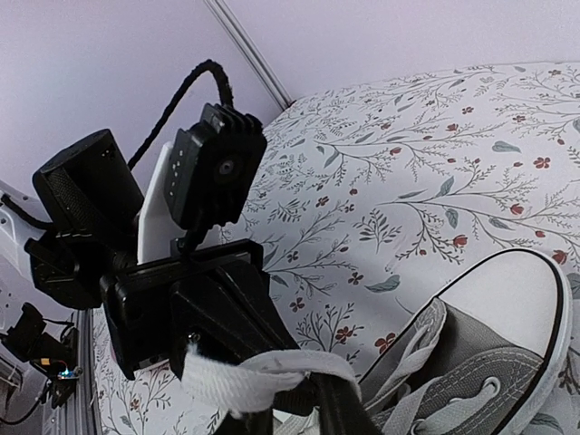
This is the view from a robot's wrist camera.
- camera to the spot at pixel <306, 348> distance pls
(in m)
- approx. 0.216 m
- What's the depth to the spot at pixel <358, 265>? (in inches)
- approx. 9.9 in
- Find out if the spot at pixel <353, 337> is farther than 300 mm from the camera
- no
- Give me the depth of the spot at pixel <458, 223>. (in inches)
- approx. 8.6 in
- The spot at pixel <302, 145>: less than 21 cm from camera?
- no
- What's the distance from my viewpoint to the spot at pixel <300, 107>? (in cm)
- approx. 69.4 cm
